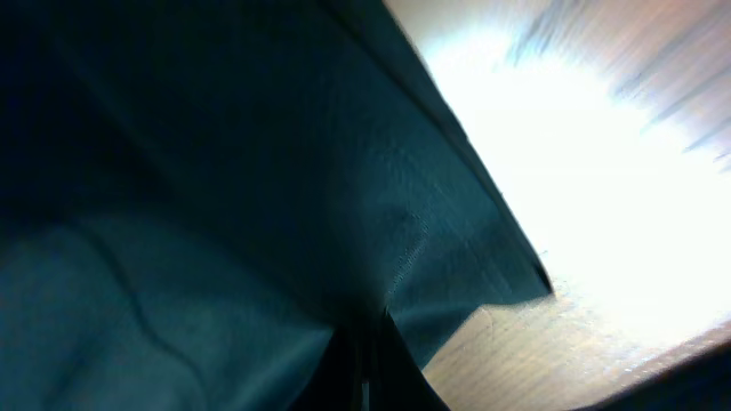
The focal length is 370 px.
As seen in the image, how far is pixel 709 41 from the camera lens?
0.067 metres

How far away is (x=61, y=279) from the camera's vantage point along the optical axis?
8.4 cm

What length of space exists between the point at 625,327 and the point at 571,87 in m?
0.107

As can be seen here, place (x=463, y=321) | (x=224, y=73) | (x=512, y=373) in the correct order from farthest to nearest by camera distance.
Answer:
(x=512, y=373), (x=463, y=321), (x=224, y=73)

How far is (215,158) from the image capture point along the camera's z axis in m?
0.071

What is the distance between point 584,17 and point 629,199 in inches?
2.01

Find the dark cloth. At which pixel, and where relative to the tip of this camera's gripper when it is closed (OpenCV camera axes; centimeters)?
(229, 171), offset (-2.6, -4.1, -2.2)

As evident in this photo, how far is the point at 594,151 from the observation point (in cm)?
8.1

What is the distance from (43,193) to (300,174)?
0.050 metres

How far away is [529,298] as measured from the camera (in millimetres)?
115

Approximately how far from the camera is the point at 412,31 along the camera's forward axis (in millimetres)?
62

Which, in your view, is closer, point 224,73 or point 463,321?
point 224,73

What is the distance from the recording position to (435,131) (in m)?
0.072

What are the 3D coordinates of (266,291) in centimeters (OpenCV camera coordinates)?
(-2.4, 2.2, 9.4)

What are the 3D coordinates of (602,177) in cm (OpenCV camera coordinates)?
(5.6, -0.6, 8.6)

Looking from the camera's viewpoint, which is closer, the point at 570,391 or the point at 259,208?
the point at 259,208

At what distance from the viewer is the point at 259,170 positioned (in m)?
0.073
